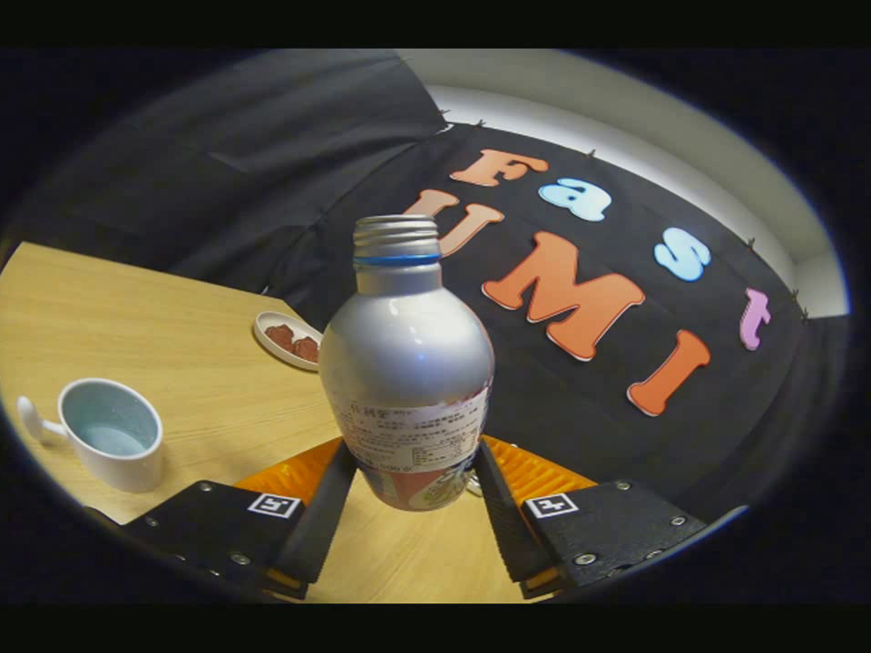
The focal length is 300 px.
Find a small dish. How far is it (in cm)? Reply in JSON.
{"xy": [269, 318], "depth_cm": 62.8}
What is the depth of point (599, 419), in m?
0.66
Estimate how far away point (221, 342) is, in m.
0.44
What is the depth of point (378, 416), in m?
0.10
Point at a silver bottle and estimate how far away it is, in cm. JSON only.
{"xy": [406, 356], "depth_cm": 8.7}
